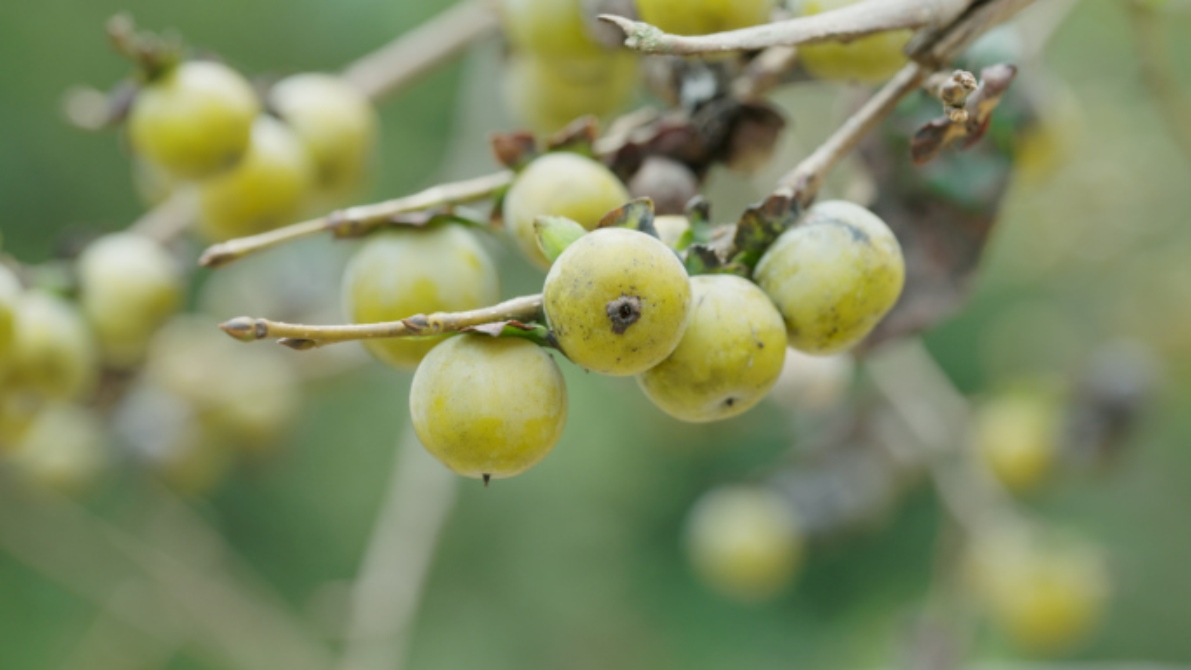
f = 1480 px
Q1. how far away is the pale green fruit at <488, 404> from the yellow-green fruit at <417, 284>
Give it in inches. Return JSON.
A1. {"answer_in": 1.4}

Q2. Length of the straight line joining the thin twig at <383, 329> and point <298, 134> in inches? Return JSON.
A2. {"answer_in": 5.1}

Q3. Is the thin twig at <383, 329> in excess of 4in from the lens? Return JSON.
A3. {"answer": true}

